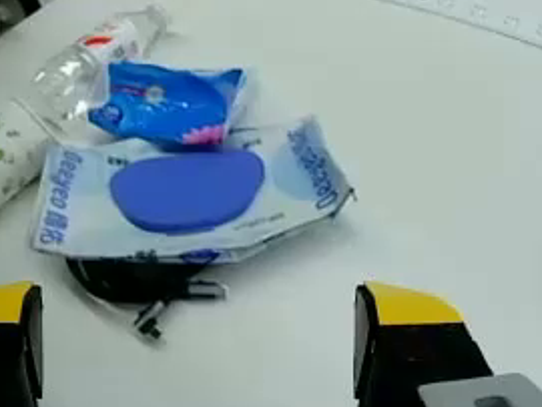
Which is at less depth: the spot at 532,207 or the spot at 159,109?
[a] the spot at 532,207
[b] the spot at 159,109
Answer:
a
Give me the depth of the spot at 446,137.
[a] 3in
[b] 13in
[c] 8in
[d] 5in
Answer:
b
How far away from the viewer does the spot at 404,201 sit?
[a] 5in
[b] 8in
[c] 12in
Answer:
c
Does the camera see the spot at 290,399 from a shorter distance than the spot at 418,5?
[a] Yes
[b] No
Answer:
a
